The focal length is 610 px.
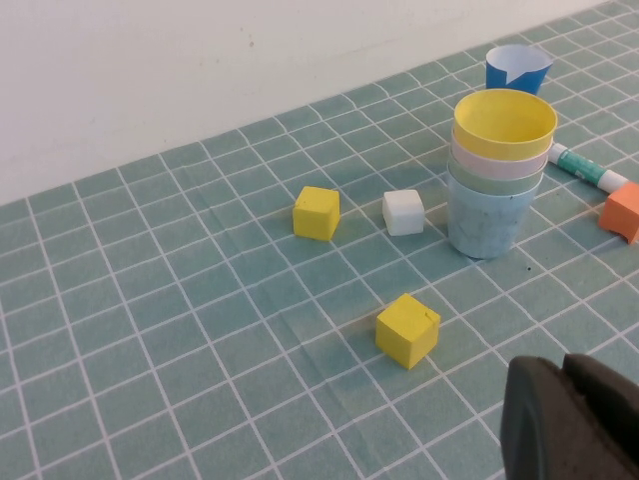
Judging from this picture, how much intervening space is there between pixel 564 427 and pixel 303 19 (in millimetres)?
687

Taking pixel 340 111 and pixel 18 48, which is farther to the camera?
pixel 340 111

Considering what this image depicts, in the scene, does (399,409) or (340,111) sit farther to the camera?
(340,111)

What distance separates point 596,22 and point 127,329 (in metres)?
0.805

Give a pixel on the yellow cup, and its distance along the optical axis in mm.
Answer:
[503,125], 507 mm

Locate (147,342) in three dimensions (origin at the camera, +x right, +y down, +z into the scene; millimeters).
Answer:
(-145, 80, 509)

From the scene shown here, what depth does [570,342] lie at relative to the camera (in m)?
0.490

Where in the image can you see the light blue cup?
(485, 219)

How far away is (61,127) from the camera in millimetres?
637

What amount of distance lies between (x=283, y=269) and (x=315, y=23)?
32.5 cm

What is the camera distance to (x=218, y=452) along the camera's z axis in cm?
43.5

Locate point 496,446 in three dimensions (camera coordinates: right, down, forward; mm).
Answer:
(124, 141, 430)

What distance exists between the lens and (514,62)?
22.68 inches

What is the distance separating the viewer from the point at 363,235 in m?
0.590

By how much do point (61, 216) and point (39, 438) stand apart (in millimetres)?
261

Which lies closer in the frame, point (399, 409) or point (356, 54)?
point (399, 409)

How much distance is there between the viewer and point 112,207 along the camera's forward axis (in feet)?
2.108

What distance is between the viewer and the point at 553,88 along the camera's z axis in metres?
0.779

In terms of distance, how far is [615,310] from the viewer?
511 mm
